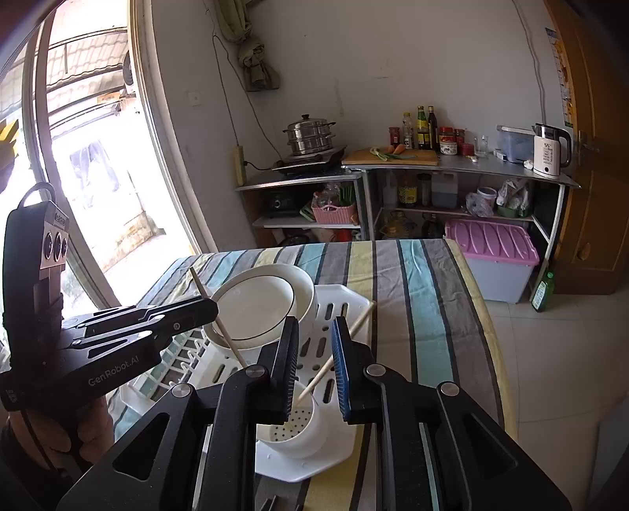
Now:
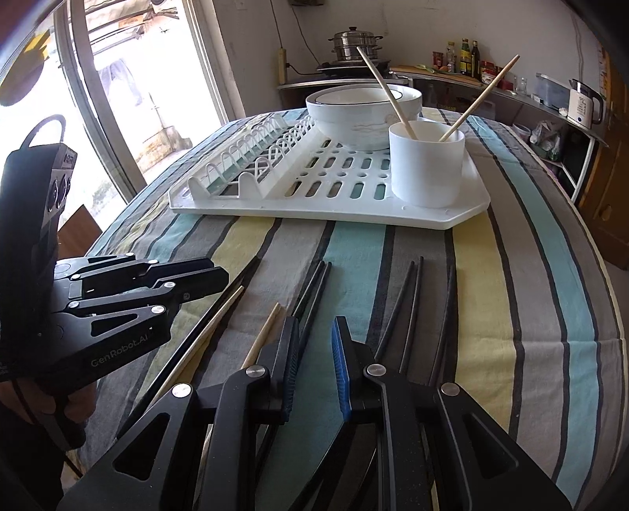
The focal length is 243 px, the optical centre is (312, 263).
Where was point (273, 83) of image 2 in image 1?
[232, 185]
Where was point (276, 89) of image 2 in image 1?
[235, 191]
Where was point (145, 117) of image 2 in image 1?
[124, 202]
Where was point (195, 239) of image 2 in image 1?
hidden
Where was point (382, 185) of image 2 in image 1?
hidden
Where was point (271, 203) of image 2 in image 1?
hidden
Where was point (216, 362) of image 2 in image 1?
out of view
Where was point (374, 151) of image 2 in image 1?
hidden
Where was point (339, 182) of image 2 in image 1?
hidden
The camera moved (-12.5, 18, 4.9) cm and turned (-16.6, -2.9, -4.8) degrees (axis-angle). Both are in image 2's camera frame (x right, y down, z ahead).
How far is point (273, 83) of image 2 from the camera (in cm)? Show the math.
In image 1: (232, 185)
Lens distortion: too large to triangulate
Estimated depth ≈ 107.5 cm
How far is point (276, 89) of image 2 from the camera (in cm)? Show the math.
In image 1: (235, 191)
Lens distortion: too large to triangulate
Estimated depth ≈ 111.7 cm
